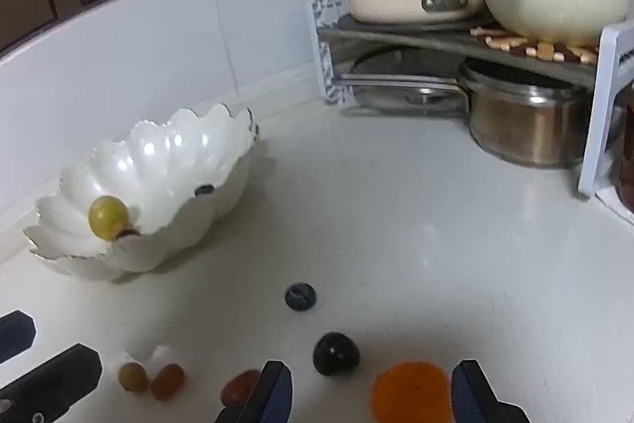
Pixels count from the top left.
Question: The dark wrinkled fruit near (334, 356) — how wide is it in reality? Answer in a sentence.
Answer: From the image, the width of the dark wrinkled fruit near (334, 356) is estimated at 2.9 centimeters.

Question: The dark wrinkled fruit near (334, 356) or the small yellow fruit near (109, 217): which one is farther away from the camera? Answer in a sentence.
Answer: Of the dark wrinkled fruit near (334, 356) and the small yellow fruit near (109, 217), the more remote from the camera is the small yellow fruit.

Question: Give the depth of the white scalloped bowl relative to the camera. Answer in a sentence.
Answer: The estimated depth of the white scalloped bowl from the camera is 46.4 centimeters.

